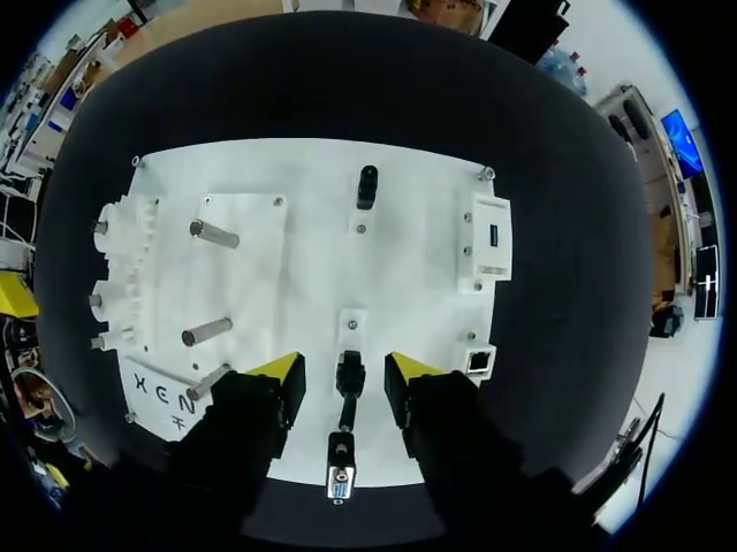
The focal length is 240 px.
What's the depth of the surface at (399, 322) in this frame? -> 140 mm
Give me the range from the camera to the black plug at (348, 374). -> 106 mm
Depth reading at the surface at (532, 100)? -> 160 mm
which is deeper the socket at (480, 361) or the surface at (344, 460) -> the socket at (480, 361)
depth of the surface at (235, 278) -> 133 mm
